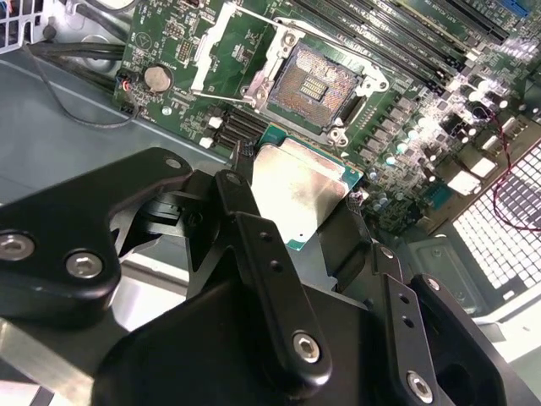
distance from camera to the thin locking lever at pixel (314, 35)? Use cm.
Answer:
24.3
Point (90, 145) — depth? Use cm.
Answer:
23.3
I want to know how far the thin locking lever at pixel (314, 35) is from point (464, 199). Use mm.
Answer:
191
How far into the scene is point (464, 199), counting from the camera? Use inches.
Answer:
11.6
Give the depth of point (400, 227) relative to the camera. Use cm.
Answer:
34.4
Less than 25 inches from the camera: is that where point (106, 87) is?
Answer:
Yes
